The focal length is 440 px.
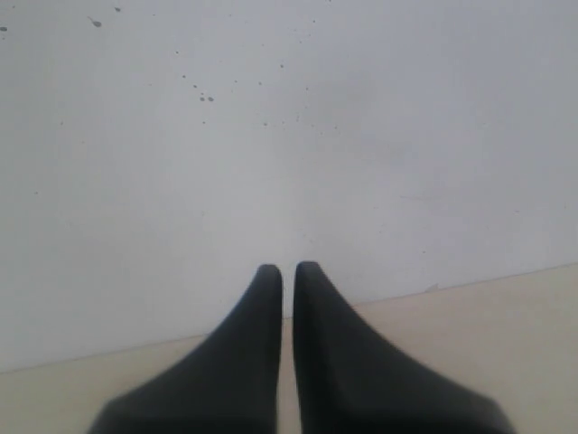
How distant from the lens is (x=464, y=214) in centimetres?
64.2

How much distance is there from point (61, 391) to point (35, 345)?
81mm

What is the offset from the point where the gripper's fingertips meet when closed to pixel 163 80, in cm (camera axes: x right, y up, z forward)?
(-14.5, 16.7, 39.8)

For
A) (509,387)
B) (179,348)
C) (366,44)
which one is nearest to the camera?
(509,387)

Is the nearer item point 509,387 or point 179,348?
point 509,387

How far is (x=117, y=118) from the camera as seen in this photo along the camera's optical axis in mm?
522

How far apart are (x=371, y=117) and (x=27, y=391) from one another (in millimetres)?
551

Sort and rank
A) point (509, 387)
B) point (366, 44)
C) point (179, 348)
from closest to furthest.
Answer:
point (509, 387) < point (366, 44) < point (179, 348)

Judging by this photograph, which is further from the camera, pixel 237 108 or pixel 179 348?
pixel 179 348

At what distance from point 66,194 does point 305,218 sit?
29.9 cm

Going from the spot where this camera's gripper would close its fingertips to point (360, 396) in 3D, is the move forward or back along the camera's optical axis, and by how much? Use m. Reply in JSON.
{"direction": "back", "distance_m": 0.062}

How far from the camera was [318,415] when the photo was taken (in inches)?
2.59

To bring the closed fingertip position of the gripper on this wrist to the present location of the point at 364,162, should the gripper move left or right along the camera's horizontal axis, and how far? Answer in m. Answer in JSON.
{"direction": "right", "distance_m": 0.101}

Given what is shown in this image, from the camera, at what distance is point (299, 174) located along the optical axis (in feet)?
1.909

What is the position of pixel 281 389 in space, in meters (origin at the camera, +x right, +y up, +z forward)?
(-0.006, -0.219, 0.511)

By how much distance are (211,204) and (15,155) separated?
0.229 m

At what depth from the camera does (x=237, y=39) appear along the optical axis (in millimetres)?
517

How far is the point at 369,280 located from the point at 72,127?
0.440 meters

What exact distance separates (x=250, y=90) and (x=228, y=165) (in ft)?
0.318

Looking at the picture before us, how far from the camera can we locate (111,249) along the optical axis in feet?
1.867

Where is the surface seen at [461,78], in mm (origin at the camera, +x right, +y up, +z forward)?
(225, 153, 576)

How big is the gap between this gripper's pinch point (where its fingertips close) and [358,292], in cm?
55.2

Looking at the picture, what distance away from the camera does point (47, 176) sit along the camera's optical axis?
1.733 ft

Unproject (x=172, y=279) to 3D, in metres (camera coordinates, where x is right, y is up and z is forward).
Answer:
(-0.154, -0.111, 0.597)

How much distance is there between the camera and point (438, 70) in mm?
568

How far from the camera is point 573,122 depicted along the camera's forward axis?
62.2 cm

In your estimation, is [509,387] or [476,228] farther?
[476,228]
